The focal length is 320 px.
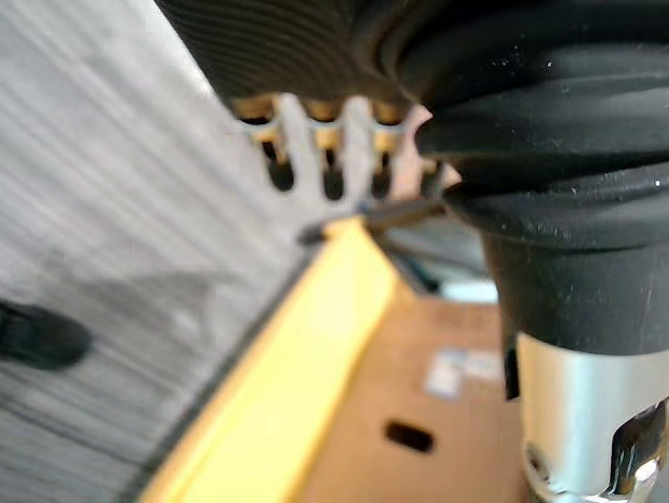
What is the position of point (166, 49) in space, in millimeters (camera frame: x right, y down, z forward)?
(-322, -388, 638)

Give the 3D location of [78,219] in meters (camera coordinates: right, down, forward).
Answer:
(-0.400, -0.049, 0.514)

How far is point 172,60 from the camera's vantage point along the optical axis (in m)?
0.64

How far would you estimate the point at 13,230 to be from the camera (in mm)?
461

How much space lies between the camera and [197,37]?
0.07m

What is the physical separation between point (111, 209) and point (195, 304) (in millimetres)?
212

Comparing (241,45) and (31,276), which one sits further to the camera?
(31,276)

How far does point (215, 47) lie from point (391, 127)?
0.197 ft

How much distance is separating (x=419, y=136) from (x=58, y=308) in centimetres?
60.5

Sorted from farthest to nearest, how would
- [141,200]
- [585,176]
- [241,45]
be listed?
[141,200] > [241,45] > [585,176]

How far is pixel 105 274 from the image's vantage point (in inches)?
20.81

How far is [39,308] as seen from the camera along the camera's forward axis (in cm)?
47.0

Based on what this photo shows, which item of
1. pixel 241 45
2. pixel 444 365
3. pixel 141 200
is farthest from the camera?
pixel 141 200

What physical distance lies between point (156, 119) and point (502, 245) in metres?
0.70

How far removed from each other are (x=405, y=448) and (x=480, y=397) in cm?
11.1

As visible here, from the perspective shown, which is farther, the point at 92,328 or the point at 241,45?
the point at 92,328

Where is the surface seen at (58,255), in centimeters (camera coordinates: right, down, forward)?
(-41.4, 0.7, 49.1)

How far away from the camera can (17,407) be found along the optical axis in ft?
1.45

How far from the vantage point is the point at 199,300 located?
2.036 ft

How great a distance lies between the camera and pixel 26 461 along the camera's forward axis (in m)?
0.44

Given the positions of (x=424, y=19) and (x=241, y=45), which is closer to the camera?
(x=424, y=19)

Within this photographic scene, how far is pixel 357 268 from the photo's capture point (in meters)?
0.54

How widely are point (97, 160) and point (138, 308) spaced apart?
0.825 ft
